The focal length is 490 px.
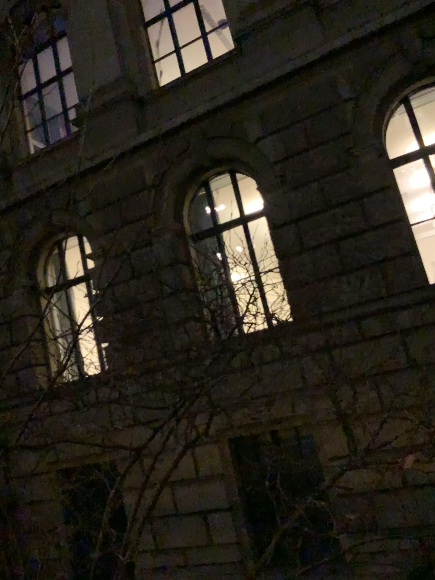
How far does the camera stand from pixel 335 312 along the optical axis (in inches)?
51.7

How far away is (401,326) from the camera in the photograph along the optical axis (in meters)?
1.43

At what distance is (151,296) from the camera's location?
1.25m

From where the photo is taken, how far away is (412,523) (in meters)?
1.92

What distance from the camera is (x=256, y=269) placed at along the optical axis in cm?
112

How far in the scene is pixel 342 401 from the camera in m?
1.59

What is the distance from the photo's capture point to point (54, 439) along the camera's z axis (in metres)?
1.36

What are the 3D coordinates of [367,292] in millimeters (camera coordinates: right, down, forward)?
(477, 27, 1536)

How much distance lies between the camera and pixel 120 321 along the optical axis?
1201 mm

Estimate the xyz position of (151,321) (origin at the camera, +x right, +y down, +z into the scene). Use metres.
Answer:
(-0.17, 0.10, 1.25)

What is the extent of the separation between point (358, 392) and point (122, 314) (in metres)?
0.84

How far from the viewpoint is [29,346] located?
3.64ft

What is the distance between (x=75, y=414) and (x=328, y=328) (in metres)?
0.67

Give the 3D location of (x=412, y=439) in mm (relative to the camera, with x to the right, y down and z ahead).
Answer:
(489, 388, 1210)
